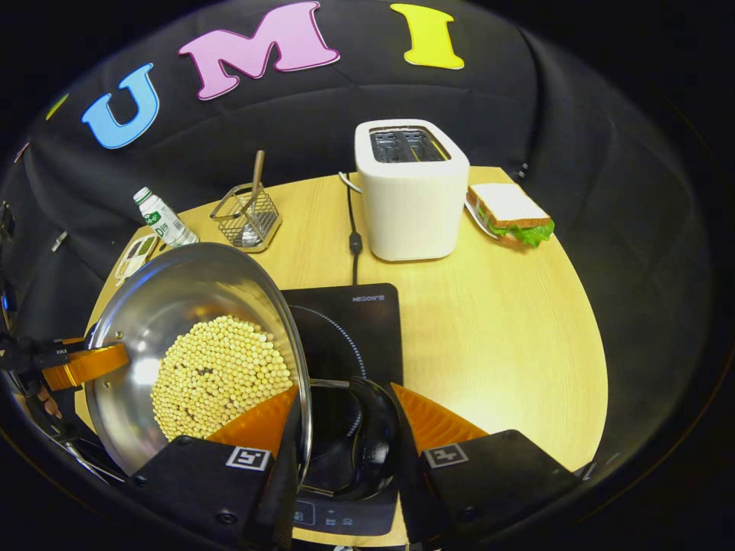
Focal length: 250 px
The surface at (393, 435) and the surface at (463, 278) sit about 276 millimeters from each other.
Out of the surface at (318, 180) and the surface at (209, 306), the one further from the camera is the surface at (318, 180).
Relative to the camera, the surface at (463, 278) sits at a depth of 323 millimeters.
